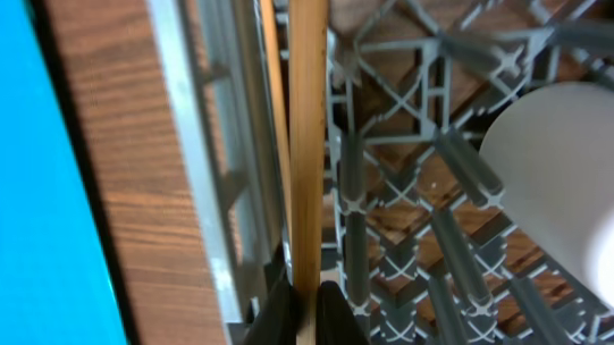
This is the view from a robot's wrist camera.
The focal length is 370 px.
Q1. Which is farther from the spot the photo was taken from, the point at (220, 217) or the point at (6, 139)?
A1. The point at (6, 139).

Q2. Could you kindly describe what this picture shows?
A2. A dark gripper holds a light wooden stick above a grey openwork rack with a rounded white object in it, on a brown wooden surface with a bright blue area at the left.

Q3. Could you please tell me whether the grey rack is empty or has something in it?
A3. It has something in it

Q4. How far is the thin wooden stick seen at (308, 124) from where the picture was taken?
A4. About 7.8 centimetres.

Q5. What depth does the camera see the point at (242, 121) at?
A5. About 16.8 centimetres.

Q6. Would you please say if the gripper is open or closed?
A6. Closed on a wooden stick

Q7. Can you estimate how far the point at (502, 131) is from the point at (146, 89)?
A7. About 20.7 centimetres.

